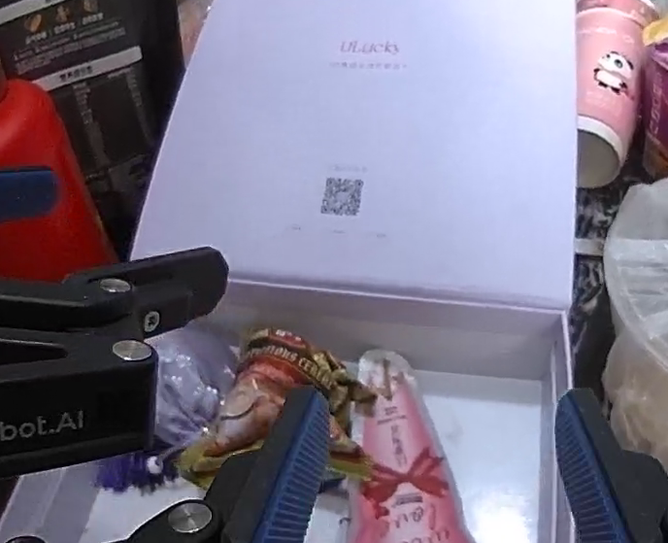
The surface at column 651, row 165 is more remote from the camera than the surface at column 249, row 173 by 3.0 inches.
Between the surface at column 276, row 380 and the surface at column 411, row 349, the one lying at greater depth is the surface at column 411, row 349.
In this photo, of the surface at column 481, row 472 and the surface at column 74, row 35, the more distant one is the surface at column 74, row 35.
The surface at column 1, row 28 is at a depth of 11.7 inches.
